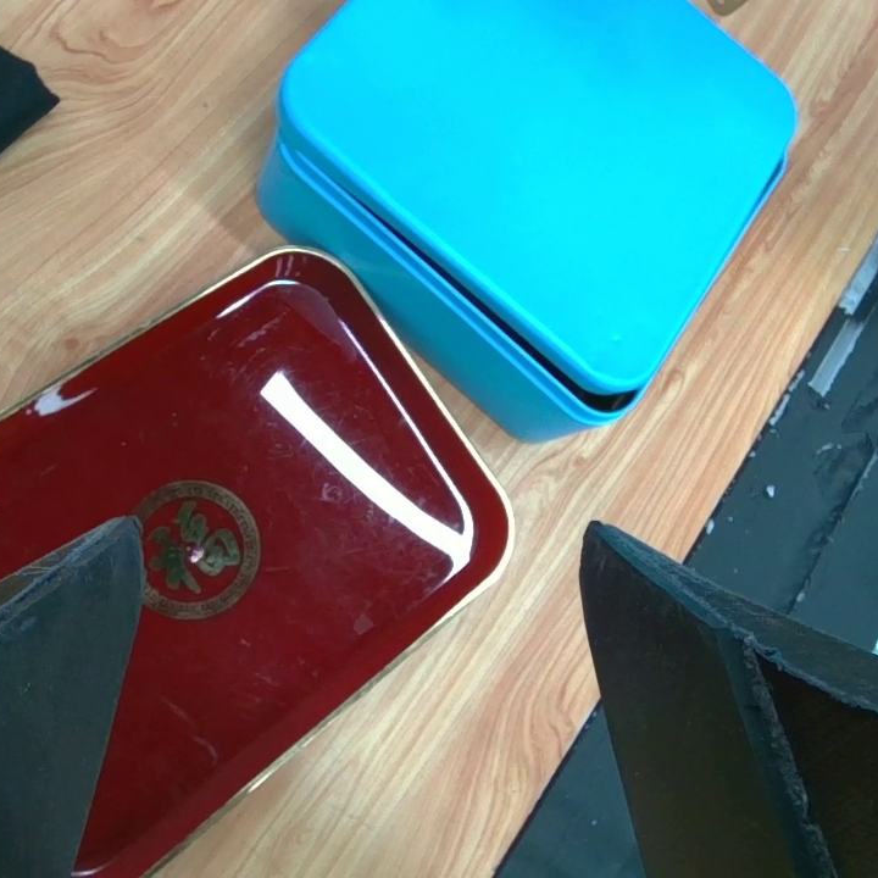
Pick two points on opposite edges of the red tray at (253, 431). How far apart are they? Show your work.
Physical span ≈ 17.4 cm
Edge pixels: (37, 395), (287, 754)
Apparent span = √((287 - 37)² + (754 - 395)²) = 437 px
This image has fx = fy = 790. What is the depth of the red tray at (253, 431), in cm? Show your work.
Depth = focal length × physical span / apparent span = 790 × 17.4 / 437 = 31.5 cm
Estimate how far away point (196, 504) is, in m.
0.322
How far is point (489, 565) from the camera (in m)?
0.348
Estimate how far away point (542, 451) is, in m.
0.376
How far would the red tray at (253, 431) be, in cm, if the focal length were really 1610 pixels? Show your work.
Depth = focal length × physical span / apparent span = 1610 × 17.4 / 437 = 64.1 cm
